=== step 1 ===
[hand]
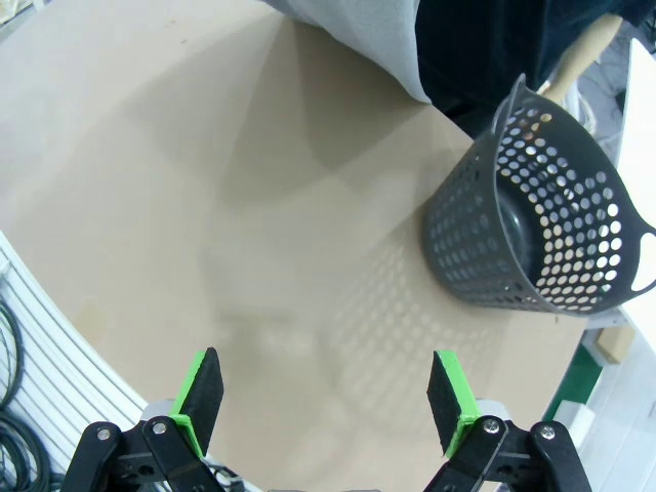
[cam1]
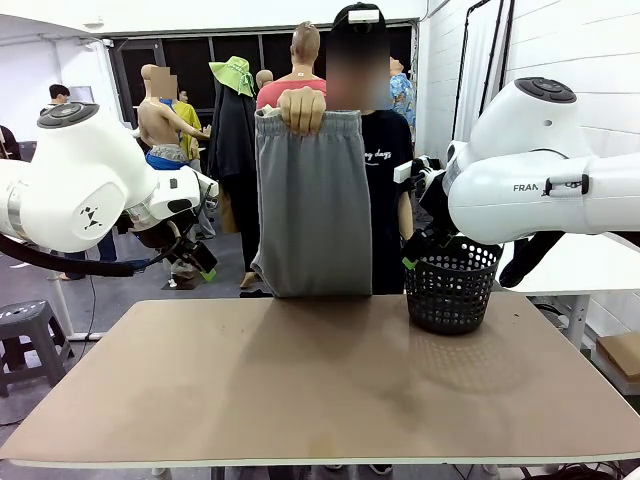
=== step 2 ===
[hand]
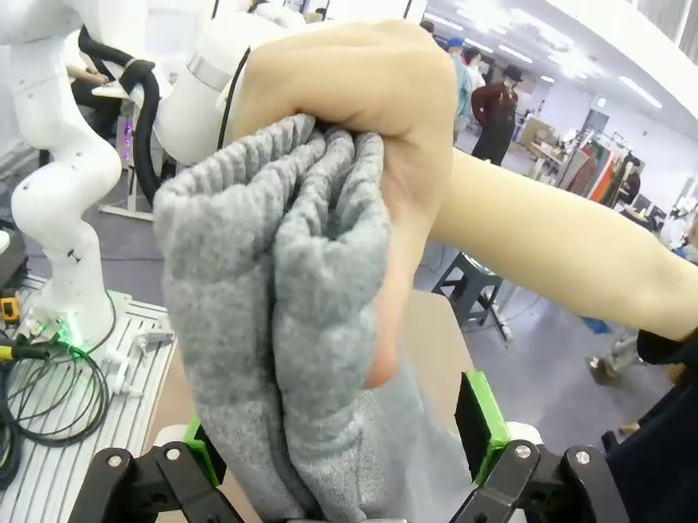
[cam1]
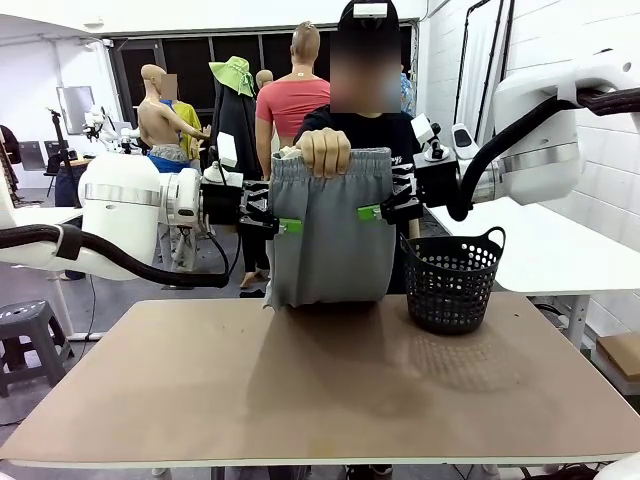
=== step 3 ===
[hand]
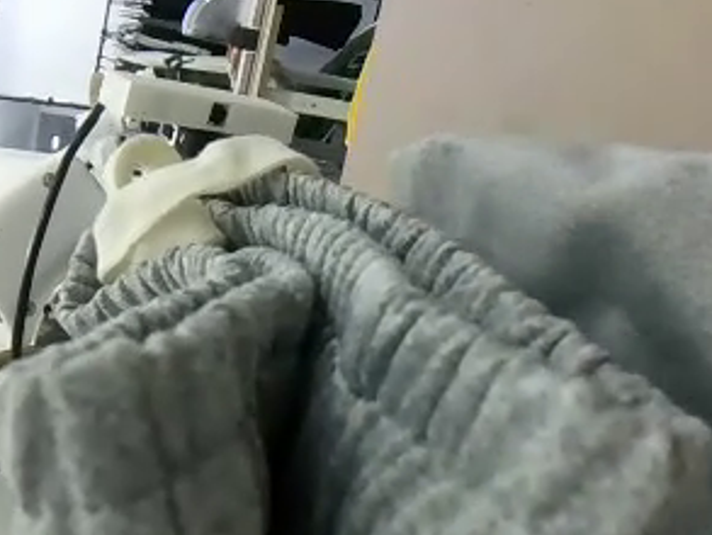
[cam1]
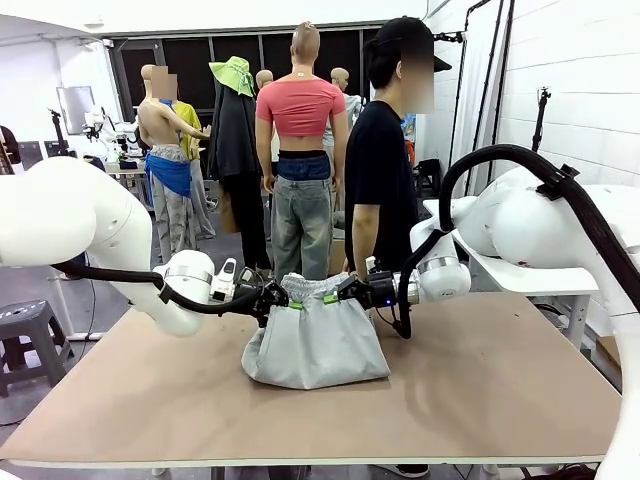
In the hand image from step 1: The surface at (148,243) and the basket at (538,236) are 54.2 centimeters apart.
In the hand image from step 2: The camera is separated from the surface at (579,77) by 521.3 centimeters.
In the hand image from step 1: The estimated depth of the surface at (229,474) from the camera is 48.0 centimeters.
